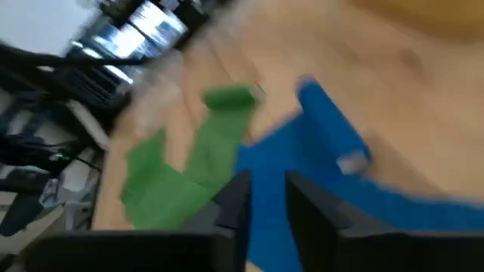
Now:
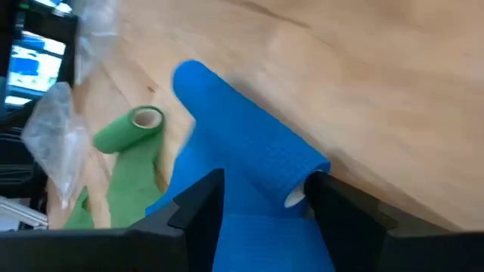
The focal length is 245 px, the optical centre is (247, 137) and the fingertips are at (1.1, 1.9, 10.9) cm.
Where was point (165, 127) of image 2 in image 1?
[260, 101]
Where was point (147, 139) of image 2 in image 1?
[241, 104]
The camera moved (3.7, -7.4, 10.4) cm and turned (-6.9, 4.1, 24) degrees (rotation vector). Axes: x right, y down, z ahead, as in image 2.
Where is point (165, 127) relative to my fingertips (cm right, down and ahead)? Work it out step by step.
Same point in image 1: (260, 101)
Lens distortion: small
Without the rotation = (260, 101) rotated by (6.9, -4.1, -24) degrees = (221, 72)
Disparity in x = 221 - 165 = 56 px
Pixels from centre = 221 - 247 = -26 px
Depth = (focal length * move right - pixels from centre * move ahead) / disparity = (245 * 3.7 - (-26) * 10.4) / 56 = (906.5 - (-270.4)) / 56 = 1176.9 / 56 = 21.0 cm
Right of the camera = (x - centre x) * depth / focal length = (165 - 247) * 21.0 / 245 = -7.0 cm
Down from the camera = (y - centre y) * depth / focal length = (127 - 137) * 21.0 / 245 = -0.9 cm
From the fingertips = (right, down, depth) - fingertips = (-7.0, -0.9, 21.0) - (1.1, 1.9, 10.9) = (-8.1, -2.8, 10.1) cm
Is that point where the fingertips would close? no
